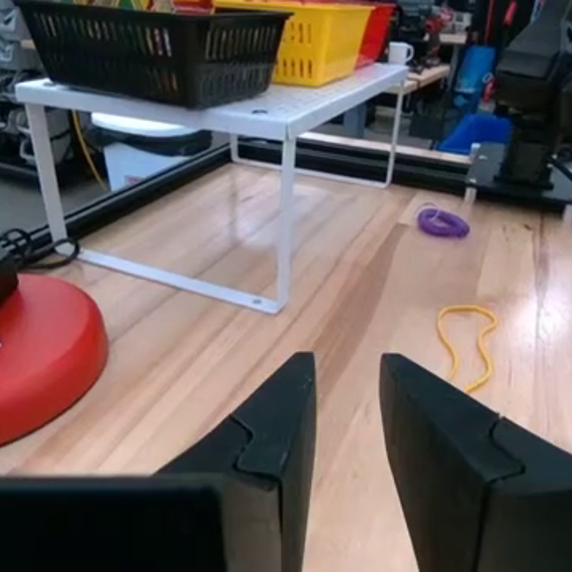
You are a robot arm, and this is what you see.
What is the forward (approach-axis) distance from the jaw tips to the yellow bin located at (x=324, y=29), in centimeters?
31.9 cm
